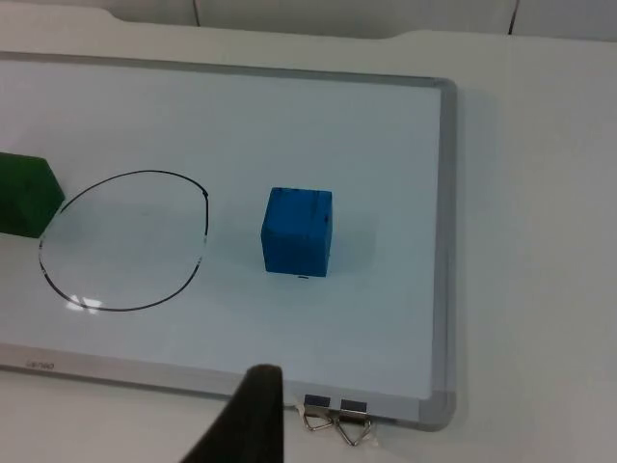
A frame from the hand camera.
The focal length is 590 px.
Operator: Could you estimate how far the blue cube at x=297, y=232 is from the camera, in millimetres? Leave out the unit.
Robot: 435
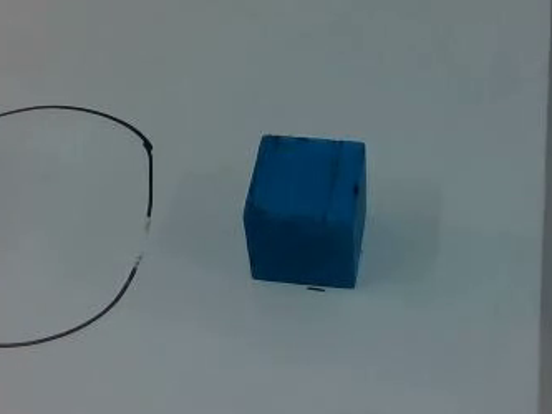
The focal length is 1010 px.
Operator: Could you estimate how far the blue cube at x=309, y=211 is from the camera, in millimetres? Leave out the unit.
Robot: 435
